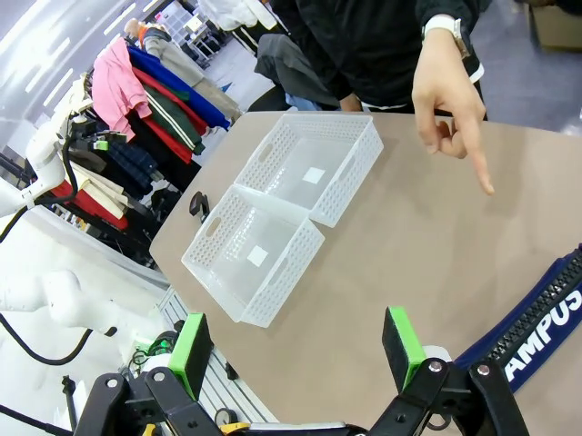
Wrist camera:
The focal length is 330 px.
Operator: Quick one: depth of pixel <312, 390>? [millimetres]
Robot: Pixel <312, 390> sits about 444 millimeters away.
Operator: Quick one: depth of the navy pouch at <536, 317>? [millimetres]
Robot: The navy pouch at <536, 317> sits about 233 millimeters away.
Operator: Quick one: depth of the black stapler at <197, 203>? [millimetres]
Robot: The black stapler at <197, 203> sits about 894 millimeters away.
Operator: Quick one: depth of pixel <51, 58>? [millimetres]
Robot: Pixel <51, 58> sits about 3570 millimeters away.
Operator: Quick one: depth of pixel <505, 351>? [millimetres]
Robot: Pixel <505, 351> sits about 240 millimeters away.
